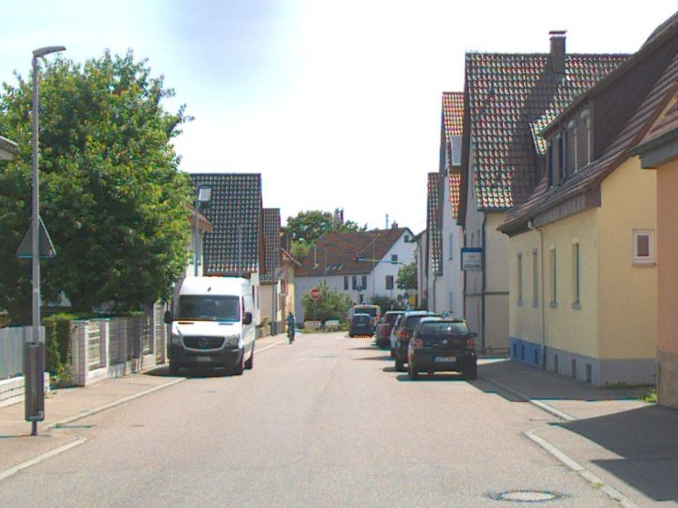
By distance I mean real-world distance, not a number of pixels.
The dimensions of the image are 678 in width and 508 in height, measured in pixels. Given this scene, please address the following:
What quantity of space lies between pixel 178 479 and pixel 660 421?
770cm

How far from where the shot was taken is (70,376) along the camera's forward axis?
32882mm

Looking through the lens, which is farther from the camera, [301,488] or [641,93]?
[641,93]

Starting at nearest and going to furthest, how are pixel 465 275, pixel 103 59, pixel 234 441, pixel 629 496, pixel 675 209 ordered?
pixel 629 496
pixel 234 441
pixel 675 209
pixel 103 59
pixel 465 275

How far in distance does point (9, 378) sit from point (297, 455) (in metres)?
11.4

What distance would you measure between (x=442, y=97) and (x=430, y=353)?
38.3m

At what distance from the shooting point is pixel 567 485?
12.4 meters

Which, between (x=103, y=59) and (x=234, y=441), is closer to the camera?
(x=234, y=441)

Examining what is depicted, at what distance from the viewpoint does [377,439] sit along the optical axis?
17.3 metres

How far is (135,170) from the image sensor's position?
124ft

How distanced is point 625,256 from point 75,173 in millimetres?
14787

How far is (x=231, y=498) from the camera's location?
11.7 metres

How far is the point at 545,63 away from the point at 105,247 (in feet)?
78.2

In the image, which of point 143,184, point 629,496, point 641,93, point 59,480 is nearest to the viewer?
point 629,496

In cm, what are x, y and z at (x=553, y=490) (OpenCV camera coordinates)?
(186, 195, 1210)

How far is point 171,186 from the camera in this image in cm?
4060

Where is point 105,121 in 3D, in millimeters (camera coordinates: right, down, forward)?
(-6182, -3364, 38726)

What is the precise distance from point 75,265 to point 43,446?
1960 centimetres

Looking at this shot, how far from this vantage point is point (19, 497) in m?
12.6

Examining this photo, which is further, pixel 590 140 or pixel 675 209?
pixel 590 140

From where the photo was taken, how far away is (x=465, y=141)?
57.7 meters

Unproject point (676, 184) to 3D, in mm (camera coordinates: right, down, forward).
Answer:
(5073, -994, 20909)

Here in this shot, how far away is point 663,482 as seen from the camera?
12.3 m
